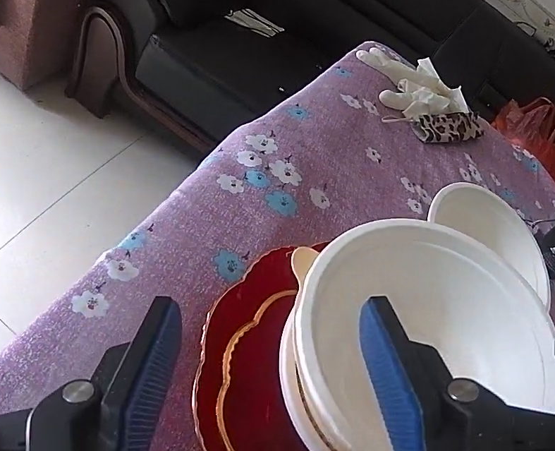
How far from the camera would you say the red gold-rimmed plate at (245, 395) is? about 207 millimetres
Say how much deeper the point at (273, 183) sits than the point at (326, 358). about 155 millimetres
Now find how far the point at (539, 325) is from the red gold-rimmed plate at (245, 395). about 167 millimetres
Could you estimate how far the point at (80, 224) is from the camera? about 1096 millimetres
